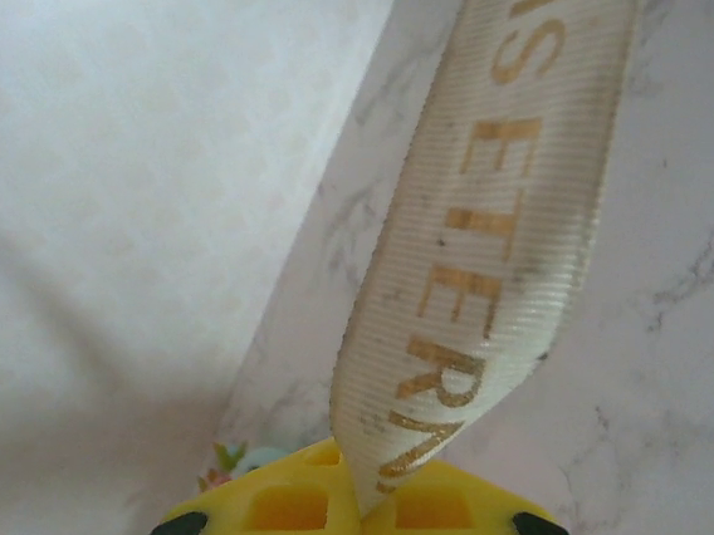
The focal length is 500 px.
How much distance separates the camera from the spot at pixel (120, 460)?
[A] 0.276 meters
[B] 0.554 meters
[B] 0.554 meters
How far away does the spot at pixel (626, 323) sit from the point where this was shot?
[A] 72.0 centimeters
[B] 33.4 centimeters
[B] 33.4 centimeters
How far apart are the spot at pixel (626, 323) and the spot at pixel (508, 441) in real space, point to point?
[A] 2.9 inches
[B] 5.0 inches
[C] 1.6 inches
[B] 5.0 inches
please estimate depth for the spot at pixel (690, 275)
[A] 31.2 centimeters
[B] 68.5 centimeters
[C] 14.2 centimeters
[A] 31.2 centimeters
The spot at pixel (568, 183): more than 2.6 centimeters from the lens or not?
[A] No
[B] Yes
[B] Yes
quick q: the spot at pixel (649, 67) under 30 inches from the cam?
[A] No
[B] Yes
[B] Yes
